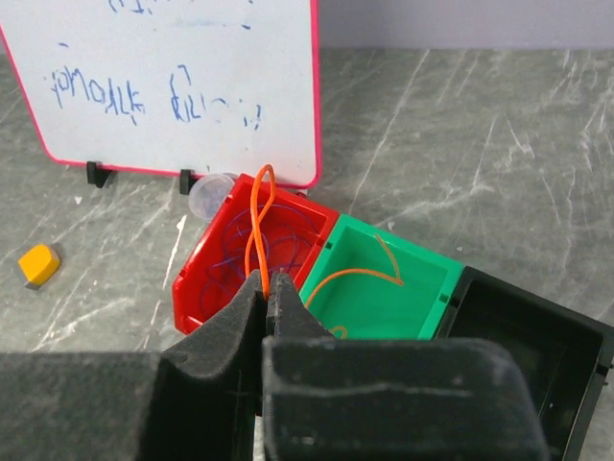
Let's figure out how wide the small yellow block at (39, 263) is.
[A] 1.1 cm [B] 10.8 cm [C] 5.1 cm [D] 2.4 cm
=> C
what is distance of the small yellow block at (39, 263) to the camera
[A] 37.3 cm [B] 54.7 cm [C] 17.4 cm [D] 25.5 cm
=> B
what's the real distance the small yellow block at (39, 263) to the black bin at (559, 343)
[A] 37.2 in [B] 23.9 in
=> B
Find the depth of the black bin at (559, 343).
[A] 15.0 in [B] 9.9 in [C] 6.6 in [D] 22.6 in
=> A
